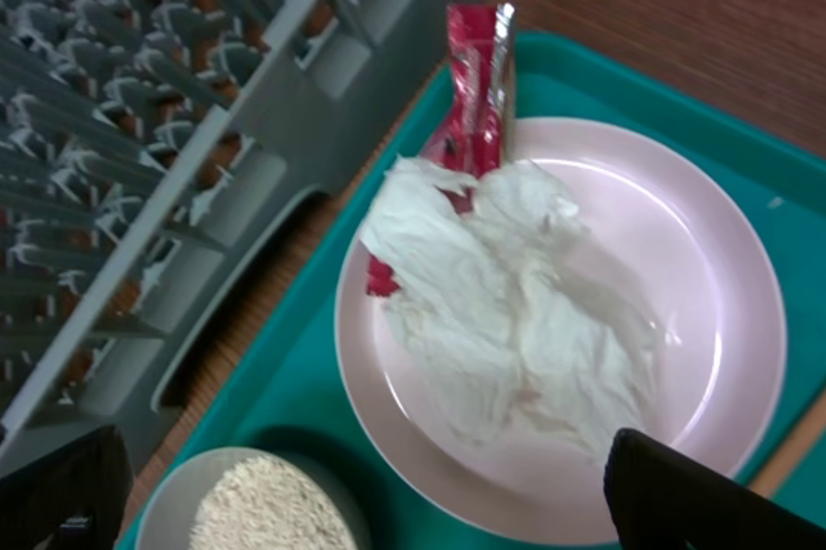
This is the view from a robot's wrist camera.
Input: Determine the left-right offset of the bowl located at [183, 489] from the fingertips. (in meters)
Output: 0.093 m left
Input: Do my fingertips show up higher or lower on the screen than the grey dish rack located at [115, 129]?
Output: Lower
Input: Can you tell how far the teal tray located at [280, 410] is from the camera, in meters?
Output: About 0.275 m
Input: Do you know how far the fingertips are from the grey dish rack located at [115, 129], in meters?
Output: About 0.299 m
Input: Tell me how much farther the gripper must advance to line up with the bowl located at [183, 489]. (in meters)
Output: About 0.109 m
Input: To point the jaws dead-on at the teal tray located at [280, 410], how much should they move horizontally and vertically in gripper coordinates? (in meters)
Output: 0.048 m left, then 0.113 m down
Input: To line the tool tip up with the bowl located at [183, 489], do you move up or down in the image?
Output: Down
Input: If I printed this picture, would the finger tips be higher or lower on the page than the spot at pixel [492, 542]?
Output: Higher
